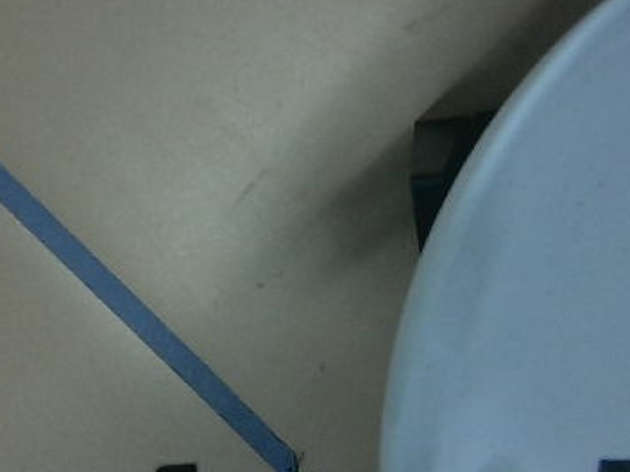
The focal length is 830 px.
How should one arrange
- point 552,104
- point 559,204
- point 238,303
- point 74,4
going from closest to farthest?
point 552,104, point 559,204, point 74,4, point 238,303

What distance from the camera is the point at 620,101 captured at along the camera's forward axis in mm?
185

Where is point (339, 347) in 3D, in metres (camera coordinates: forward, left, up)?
(0.267, -0.008, -0.036)

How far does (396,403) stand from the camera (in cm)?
18.7

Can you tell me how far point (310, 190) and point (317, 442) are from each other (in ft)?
0.28

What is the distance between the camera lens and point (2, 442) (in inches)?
11.50

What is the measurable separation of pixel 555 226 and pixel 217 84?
10.9 cm

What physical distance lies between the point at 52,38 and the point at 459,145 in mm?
128

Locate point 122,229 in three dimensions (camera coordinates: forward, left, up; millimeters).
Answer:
(264, 61, 2)

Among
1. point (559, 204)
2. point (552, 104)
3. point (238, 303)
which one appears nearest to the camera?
point (552, 104)

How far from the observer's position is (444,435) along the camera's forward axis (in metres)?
0.21

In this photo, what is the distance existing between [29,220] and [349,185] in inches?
4.06

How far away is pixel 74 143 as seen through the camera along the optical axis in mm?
257

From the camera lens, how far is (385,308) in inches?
10.27

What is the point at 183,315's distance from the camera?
270 millimetres

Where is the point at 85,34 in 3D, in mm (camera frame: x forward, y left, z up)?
(246, 69, 60)

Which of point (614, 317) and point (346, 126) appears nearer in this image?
point (614, 317)

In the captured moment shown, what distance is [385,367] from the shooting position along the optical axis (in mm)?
267

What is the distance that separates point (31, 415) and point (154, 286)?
0.218ft

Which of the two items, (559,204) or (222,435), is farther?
(222,435)

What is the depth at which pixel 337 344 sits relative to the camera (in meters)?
0.27

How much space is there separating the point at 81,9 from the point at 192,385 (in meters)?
0.12

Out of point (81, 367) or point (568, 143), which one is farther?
point (81, 367)
